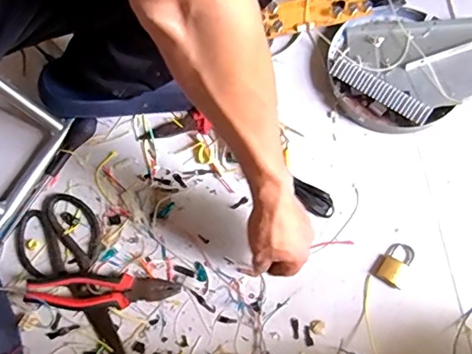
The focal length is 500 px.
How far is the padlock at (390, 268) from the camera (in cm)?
67.8
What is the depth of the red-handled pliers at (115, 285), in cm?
65.4
